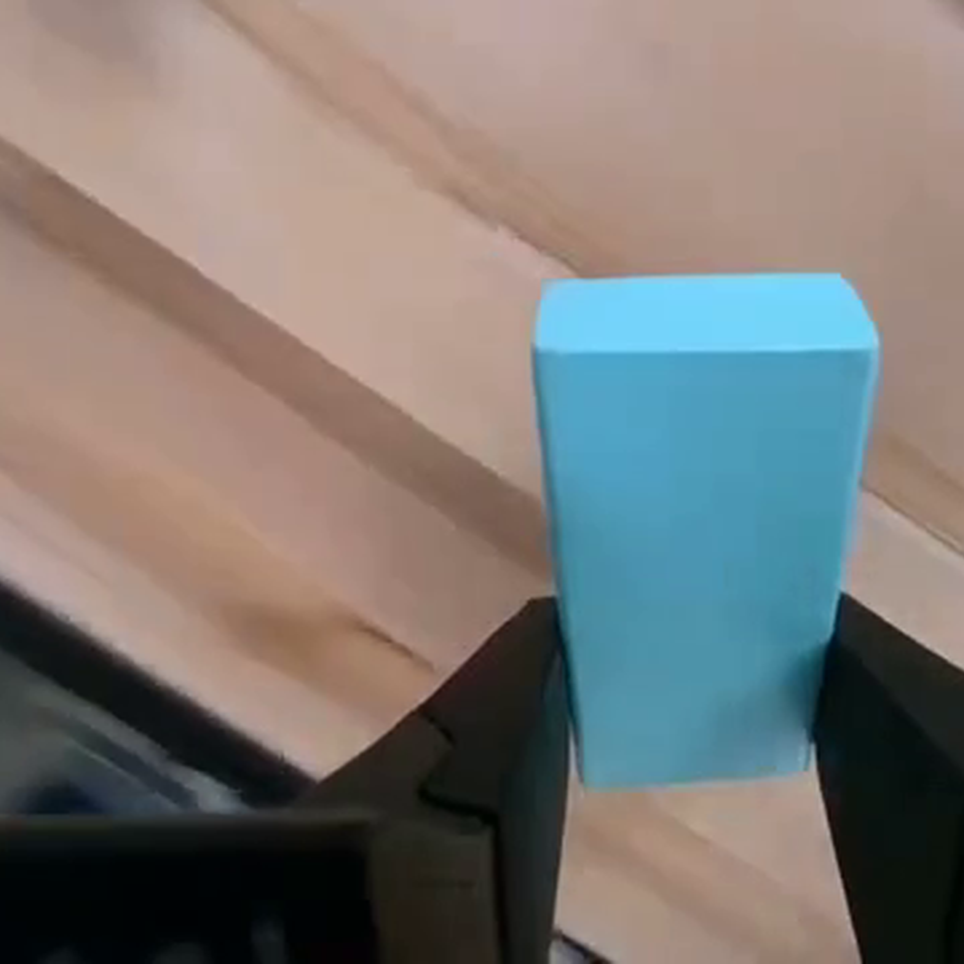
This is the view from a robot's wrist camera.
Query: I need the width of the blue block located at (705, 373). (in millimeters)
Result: 28 mm.
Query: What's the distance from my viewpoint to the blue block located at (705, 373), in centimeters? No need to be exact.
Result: 7 cm.
